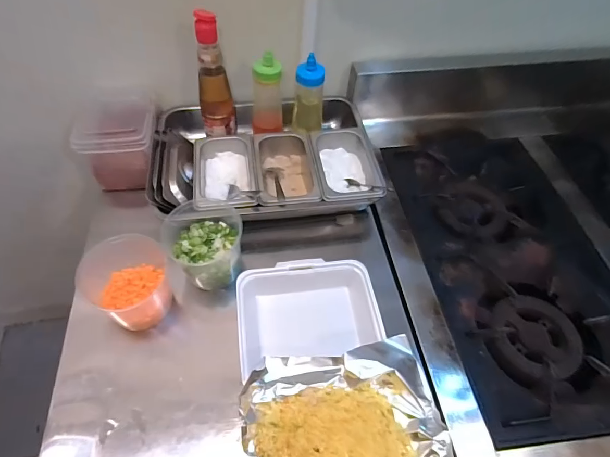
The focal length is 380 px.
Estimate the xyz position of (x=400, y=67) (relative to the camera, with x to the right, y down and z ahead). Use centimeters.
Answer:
(21.1, -36.0, 86.5)

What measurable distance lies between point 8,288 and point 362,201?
3.451 ft

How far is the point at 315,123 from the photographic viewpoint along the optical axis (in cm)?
73.6

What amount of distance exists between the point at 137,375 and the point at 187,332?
8.6 centimetres

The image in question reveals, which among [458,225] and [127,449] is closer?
[127,449]

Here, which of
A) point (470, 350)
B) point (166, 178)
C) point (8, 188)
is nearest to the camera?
point (470, 350)

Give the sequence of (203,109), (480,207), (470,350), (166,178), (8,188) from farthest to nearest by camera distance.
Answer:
(8,188), (480,207), (203,109), (166,178), (470,350)

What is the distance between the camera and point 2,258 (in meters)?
1.030

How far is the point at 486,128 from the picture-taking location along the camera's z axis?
0.853 meters

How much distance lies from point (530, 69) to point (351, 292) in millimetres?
688

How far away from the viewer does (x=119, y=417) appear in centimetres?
48.2

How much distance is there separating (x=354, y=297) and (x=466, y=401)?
0.195 meters

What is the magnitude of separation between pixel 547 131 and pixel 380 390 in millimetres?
672

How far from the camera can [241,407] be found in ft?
1.459

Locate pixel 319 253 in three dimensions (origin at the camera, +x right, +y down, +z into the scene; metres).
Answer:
(0.024, 0.043, 0.654)

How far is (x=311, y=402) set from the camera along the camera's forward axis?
0.456 meters

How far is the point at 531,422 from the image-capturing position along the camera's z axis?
50.7cm

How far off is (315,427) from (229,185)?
43.2cm

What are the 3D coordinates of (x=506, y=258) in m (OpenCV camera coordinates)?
(0.345, 0.051, 0.677)

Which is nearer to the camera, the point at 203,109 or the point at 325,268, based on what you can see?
the point at 325,268

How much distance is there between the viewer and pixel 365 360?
0.480 m

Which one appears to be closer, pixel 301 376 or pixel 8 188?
pixel 301 376

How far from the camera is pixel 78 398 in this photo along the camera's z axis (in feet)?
1.604
